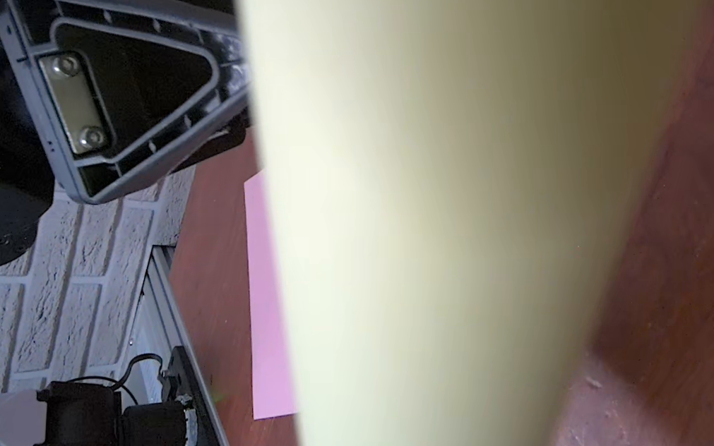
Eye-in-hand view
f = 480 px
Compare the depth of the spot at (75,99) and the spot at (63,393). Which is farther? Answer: spot at (63,393)
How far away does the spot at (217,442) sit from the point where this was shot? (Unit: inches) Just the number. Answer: 19.2
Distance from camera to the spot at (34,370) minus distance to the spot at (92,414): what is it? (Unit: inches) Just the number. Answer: 11.2
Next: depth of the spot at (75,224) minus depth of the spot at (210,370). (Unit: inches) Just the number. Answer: 6.5
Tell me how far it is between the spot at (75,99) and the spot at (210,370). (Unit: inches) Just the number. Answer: 16.1
